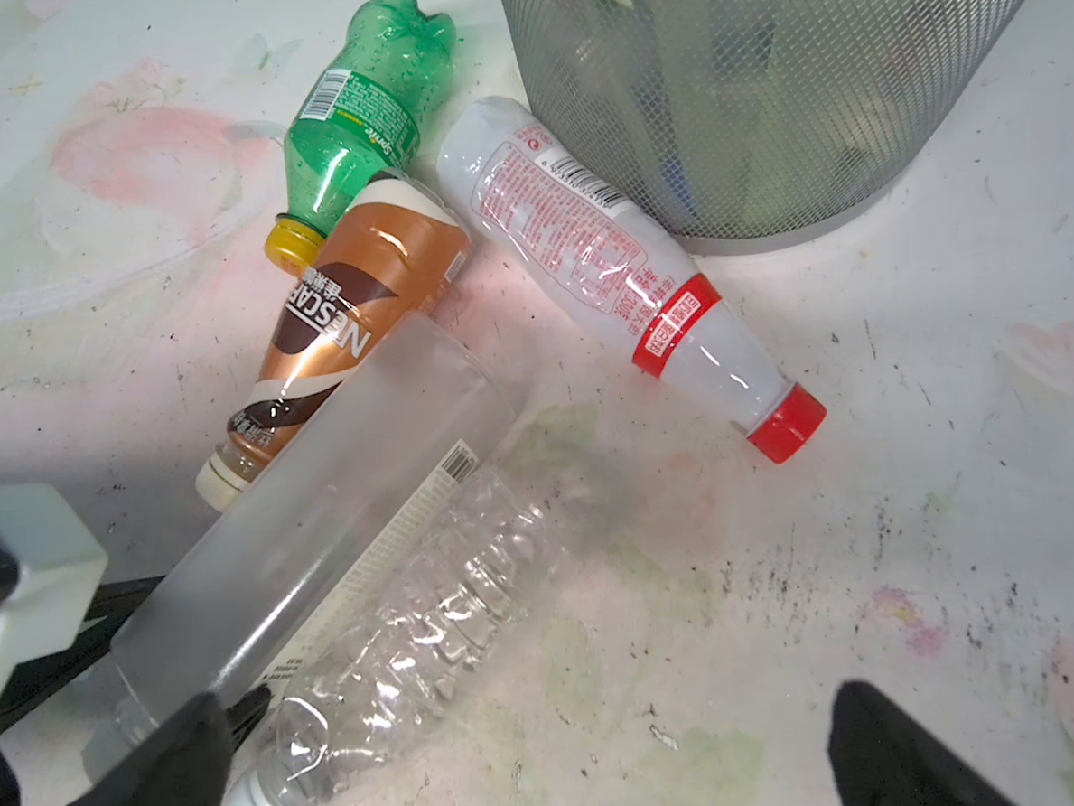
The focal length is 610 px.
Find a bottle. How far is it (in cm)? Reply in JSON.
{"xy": [619, 275], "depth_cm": 26.1}
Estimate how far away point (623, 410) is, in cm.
29.0
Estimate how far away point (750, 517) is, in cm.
26.3
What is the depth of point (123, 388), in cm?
34.1
